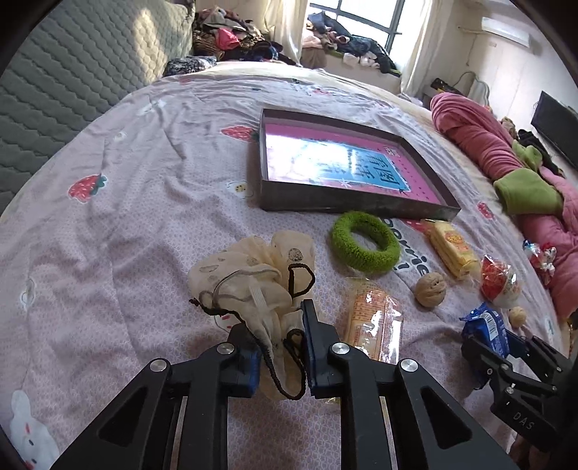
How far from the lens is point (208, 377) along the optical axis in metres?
0.060

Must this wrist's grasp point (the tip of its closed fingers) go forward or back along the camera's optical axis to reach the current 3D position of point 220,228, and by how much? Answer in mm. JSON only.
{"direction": "forward", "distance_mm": 64}

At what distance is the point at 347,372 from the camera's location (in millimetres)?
64

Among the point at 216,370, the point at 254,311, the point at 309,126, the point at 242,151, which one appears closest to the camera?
the point at 216,370

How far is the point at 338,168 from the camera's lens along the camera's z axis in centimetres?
30.0

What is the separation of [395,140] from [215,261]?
0.461 meters

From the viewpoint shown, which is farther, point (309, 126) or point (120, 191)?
point (309, 126)

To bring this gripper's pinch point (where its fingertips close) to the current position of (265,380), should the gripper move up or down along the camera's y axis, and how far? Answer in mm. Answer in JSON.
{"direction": "down", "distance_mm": 30}

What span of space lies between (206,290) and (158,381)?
47 millimetres

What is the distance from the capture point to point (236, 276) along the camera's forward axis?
9.6 centimetres

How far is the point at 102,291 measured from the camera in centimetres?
13.2

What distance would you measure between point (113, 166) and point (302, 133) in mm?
310

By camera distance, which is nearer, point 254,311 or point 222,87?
point 254,311

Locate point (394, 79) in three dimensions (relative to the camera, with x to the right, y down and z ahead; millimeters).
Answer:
(1402, -2164, 1997)

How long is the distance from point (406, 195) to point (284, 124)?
242 mm

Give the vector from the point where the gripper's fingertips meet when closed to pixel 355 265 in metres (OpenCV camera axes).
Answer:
(0.059, -0.020, 0.053)

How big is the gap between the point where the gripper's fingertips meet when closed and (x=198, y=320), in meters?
0.060

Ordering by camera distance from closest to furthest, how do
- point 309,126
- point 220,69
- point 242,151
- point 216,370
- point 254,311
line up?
point 216,370, point 254,311, point 242,151, point 309,126, point 220,69

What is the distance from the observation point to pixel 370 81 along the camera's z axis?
2070mm

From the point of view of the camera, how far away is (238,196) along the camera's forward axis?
0.760 feet

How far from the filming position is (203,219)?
0.197m

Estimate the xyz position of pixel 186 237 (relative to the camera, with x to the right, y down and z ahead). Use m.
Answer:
(-0.085, -0.009, 0.178)

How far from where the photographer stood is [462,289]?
7.56 inches

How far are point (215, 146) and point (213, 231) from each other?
169mm

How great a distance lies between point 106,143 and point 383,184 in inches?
18.14

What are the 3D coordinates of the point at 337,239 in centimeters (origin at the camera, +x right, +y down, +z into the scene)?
(4.6, -0.8, 19.5)

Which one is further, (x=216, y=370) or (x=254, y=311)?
(x=254, y=311)
